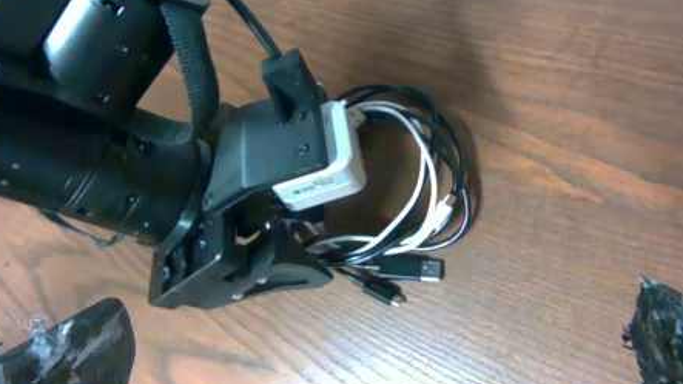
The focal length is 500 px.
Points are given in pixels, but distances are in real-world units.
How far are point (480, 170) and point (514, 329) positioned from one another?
3.97 inches

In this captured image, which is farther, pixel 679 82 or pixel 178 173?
pixel 679 82

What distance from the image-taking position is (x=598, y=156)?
11.58 inches

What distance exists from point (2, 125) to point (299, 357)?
23.4cm

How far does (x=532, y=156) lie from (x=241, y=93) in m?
0.252

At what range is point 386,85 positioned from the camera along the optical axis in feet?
1.175

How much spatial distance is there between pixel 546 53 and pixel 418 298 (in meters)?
0.184

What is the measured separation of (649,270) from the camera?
269 mm

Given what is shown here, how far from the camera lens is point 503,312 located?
0.984 feet

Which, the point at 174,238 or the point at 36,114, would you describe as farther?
the point at 174,238

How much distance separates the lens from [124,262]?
0.453 meters

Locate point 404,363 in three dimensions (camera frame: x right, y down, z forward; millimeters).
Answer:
(40, 107, 320)

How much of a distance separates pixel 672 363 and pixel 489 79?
0.282 m

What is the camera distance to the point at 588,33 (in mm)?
314

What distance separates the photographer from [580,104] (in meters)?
0.306

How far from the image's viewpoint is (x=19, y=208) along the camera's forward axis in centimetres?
54.0

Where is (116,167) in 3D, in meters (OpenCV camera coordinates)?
(-0.098, -0.011, 0.224)

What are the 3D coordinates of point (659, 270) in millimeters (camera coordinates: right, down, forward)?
(175, 43, 267)

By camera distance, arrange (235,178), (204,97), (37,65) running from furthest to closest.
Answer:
(235,178), (204,97), (37,65)

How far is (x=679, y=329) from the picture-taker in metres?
0.079

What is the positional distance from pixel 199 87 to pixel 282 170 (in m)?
0.050

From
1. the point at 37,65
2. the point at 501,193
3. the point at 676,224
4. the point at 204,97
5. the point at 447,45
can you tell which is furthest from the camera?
the point at 447,45

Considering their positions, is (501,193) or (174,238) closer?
(174,238)
